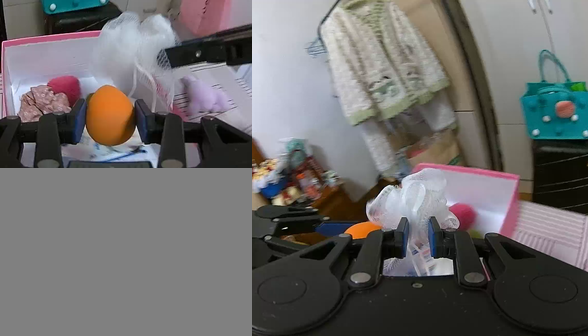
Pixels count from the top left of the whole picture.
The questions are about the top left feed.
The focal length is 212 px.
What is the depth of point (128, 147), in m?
0.267
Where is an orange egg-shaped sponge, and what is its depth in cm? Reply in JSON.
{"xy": [109, 118], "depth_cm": 13.5}
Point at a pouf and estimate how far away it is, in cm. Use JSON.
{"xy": [132, 41], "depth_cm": 17.4}
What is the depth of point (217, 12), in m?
0.933
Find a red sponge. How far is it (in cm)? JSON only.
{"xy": [65, 87], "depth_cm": 34.7}
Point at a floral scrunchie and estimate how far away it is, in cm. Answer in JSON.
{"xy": [45, 103], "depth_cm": 30.1}
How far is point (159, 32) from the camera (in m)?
0.170
